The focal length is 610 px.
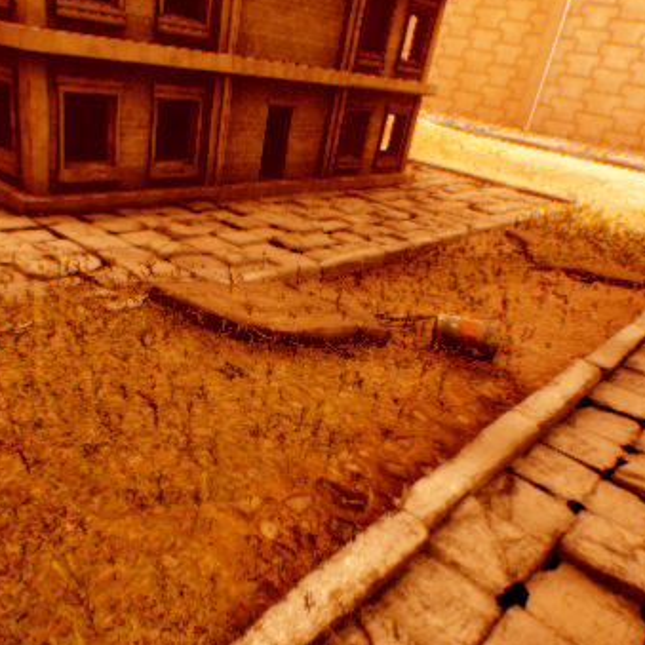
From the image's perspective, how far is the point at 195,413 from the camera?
5.49m

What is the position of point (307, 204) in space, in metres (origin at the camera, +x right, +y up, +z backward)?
(-0.52, 3.26, -17.71)

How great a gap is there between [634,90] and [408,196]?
27.6 m

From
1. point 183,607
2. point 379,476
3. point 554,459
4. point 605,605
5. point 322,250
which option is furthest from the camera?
point 322,250

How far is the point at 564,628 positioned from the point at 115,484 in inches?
136

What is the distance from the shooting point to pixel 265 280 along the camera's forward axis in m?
11.1

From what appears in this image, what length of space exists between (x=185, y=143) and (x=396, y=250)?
6.57 metres

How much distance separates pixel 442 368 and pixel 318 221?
8.75 meters

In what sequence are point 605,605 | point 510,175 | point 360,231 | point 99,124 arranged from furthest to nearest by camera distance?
point 510,175 → point 99,124 → point 360,231 → point 605,605

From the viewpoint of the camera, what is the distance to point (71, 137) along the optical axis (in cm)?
1934

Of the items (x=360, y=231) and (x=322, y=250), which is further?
(x=360, y=231)

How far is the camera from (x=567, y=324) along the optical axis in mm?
12178

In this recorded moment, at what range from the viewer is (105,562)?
3770mm

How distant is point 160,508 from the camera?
4244 mm

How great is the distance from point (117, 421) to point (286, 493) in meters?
1.67

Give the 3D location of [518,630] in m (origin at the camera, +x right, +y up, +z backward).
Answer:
(1.35, -2.16, -4.19)

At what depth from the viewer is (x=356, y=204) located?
19.1 metres

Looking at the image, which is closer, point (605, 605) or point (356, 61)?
point (605, 605)

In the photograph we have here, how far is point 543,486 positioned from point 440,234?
445 inches

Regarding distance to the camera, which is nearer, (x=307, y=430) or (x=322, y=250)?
(x=307, y=430)

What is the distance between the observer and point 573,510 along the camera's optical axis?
5763 mm

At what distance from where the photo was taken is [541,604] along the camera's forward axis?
4.54 m

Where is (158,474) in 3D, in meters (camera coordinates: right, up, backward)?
(-1.30, -1.21, -4.59)
